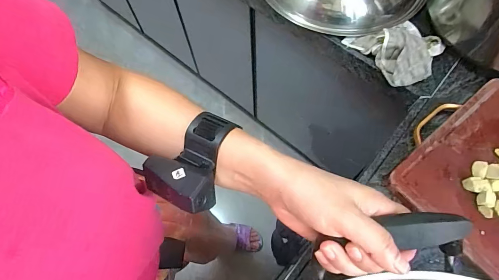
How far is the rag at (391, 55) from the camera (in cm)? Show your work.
Endpoints: (341, 40), (445, 48)
Real size ≈ 18.4 cm
Size in the image = sqrt((445 - 341)^2 + (48 - 40)^2) = 104 px
Focal length ≈ 320 px
Depth = focal length * real size / size in the image = 320 * 18.4 / 104 = 56.6 cm
